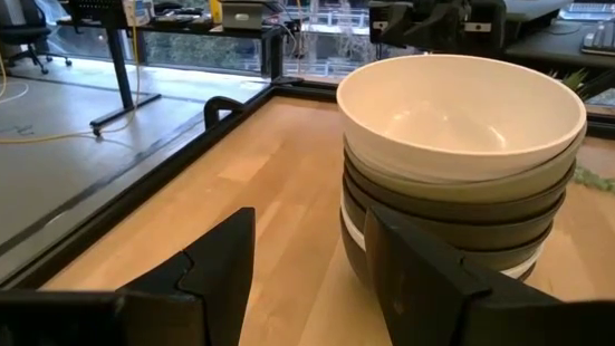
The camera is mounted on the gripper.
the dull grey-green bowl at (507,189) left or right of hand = right
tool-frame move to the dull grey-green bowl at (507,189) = right 11.8 cm, down 2.9 cm, forward 8.8 cm
